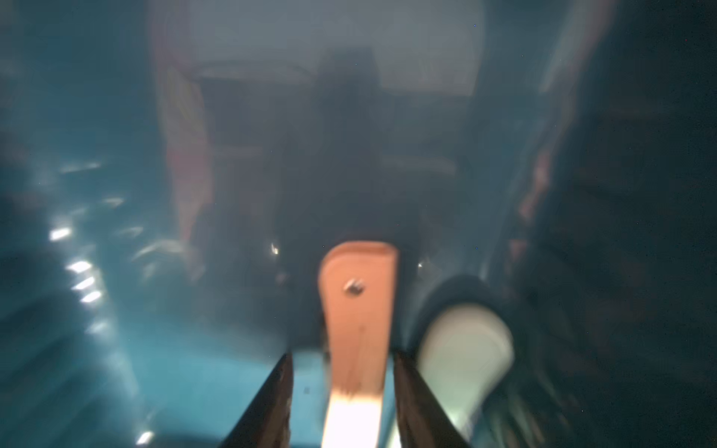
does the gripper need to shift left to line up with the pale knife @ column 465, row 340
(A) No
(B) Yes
A
